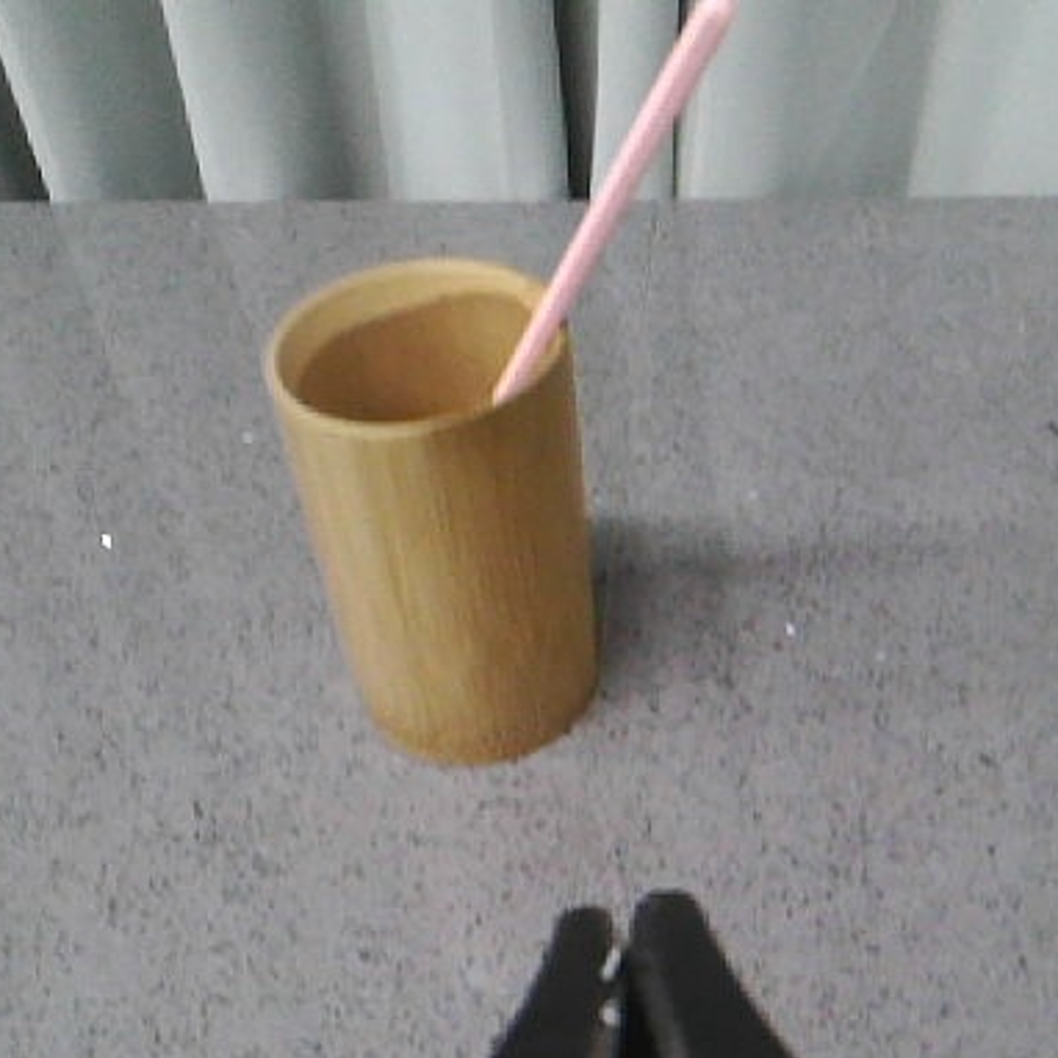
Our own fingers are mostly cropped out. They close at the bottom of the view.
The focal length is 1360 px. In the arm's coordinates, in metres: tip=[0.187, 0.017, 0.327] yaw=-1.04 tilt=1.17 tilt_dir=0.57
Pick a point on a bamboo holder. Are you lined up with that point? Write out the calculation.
Bamboo holder: pixel (441, 497)
Spot straight below the gripper: below the picture
Error right in the picture ≈ -0.060 m
Error up in the picture ≈ 0.212 m
Picture right, in the arm's axes = (cos(yaw), sin(yaw)) = (cos(-1.04), sin(-1.04)) = (0.506, -0.862)
Picture up, in the arm's axes = (-sin(yaw), cos(yaw)) = (0.862, 0.506)
Move = error right × picture right + error up × picture up = -0.060 × (0.506, -0.862) + 0.212 × (0.862, 0.506) = (0.152, 0.159) m
New position = tip + move = (0.187, 0.017) + (0.152, 0.159) = (0.339, 0.176) m
Distance to move = √(0.152² + 0.159²) = 0.220 m
Lined up (within 0.02 m)? 0.220 ≥ 0.02, so no
